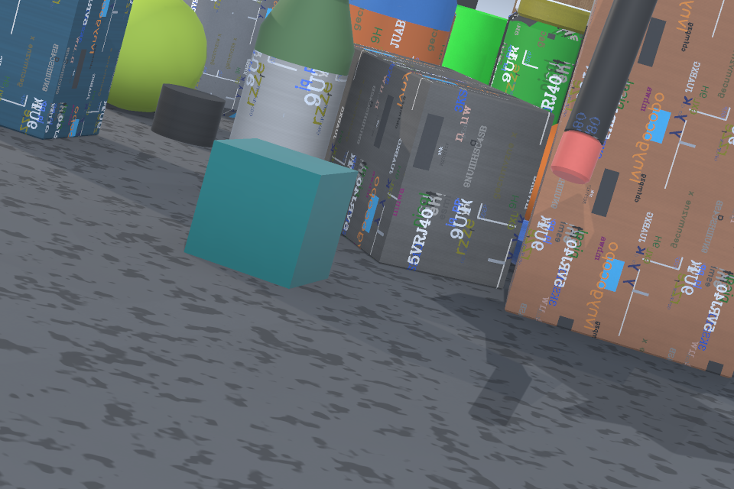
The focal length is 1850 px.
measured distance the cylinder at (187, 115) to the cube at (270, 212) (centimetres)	31.3
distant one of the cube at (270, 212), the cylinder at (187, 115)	cylinder
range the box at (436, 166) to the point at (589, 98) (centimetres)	26.5
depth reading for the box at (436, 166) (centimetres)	78.3
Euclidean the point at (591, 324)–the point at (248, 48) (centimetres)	44.8
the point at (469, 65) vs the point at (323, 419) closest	point at (323, 419)
